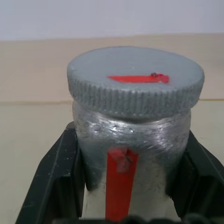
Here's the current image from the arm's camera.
Input: Find the depth of the jar seen at <135, 158>. Give it in cm.
Output: about 6 cm
Input: Is point <171, 104> more than 3.3 cm from where the picture was taken? (Y/N)
Output: Y
Input: What's the range from the camera to the lid seen at <135, 84>, in cm?
Output: about 5 cm
